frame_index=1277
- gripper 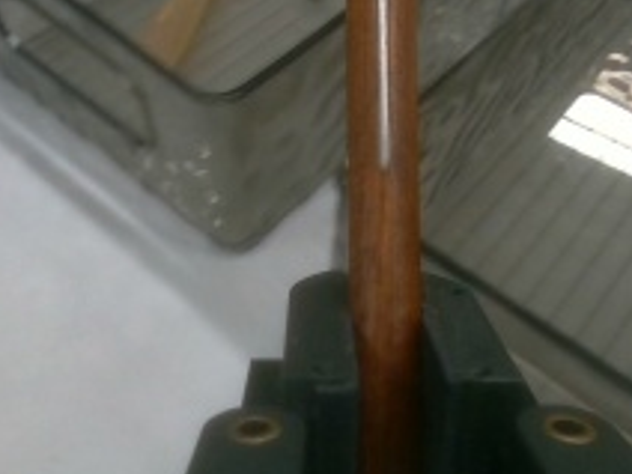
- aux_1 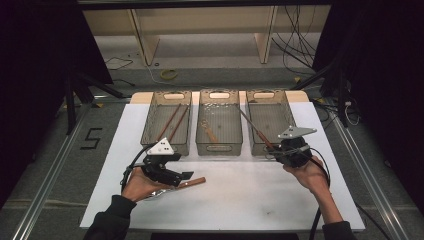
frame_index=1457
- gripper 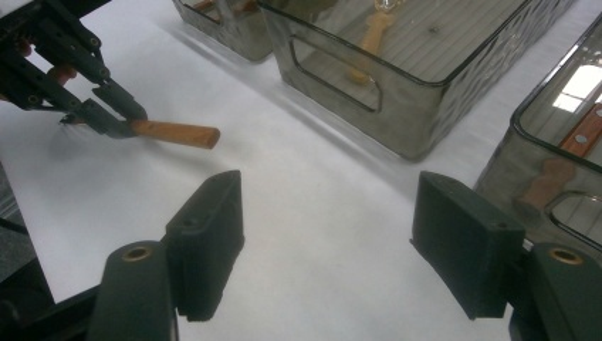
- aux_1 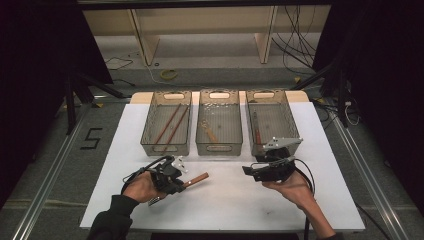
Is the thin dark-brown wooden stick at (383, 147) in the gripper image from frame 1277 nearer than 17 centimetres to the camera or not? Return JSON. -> {"result": true}
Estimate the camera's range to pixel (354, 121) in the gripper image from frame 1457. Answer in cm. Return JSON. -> {"result_cm": 23.6}
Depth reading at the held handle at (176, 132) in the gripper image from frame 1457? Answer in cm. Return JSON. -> {"result_cm": 23.3}
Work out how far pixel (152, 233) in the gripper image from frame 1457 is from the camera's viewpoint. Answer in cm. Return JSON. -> {"result_cm": 22.6}
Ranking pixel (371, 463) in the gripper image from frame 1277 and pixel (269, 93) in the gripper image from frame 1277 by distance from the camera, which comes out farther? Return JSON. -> {"result": "pixel (269, 93) in the gripper image from frame 1277"}
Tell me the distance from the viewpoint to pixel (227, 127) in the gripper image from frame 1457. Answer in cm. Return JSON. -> {"result_cm": 26.9}
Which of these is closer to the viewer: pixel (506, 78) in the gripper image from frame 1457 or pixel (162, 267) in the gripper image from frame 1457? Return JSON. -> {"result": "pixel (162, 267) in the gripper image from frame 1457"}
